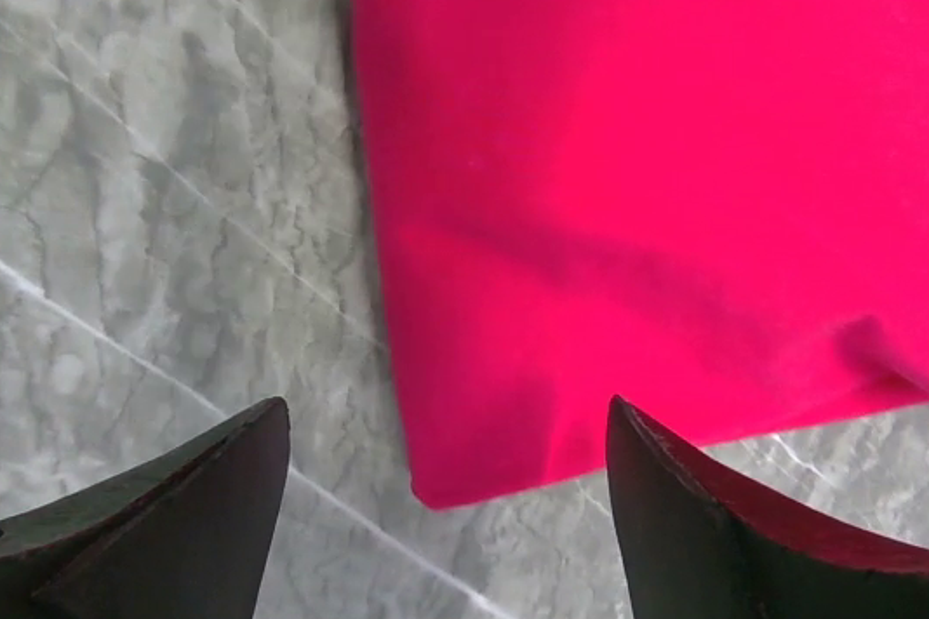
- the red cloth located at (691,157) left-right relation to gripper: right
- TCP to the red cloth located at (691,157) along tool axis (inches): 2.3
